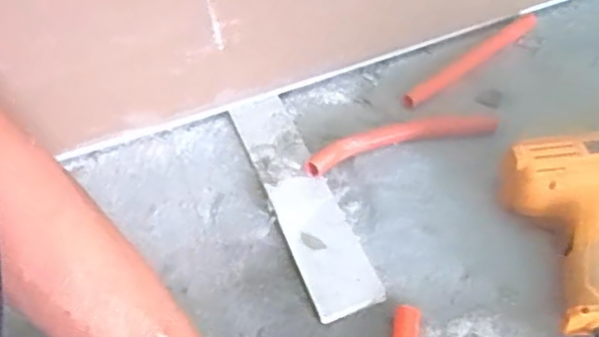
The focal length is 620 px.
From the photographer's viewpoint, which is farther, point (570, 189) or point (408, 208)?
point (408, 208)

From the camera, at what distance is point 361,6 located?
0.748m

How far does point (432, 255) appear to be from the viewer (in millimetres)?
576

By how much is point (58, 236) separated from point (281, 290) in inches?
11.08

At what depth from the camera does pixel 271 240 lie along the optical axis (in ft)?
2.005

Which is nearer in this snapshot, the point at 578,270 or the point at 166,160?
the point at 578,270

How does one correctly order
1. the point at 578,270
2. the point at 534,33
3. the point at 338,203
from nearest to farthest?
the point at 578,270
the point at 338,203
the point at 534,33

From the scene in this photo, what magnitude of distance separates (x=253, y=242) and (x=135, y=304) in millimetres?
278

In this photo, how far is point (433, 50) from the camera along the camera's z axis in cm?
79.6

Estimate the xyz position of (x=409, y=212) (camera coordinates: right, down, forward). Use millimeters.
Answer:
(110, 43, 617)

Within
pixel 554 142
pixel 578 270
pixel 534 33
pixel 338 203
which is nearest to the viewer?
pixel 578 270

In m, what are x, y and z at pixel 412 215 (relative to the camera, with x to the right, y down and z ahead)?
(0.112, 0.046, 0.612)

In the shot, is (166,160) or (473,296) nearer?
(473,296)

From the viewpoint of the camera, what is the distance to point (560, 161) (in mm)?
559

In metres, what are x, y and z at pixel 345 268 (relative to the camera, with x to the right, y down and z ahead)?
(0.042, 0.092, 0.568)

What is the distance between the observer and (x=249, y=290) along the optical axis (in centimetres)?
57.2

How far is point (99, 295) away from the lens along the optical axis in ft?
1.074

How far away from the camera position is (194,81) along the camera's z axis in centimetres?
70.0

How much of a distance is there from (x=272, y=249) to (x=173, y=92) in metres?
0.222

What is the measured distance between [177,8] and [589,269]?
0.475 metres

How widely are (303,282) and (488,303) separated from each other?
0.164 meters

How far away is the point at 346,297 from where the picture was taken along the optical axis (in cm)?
54.4

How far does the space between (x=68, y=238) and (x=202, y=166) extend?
0.370 m
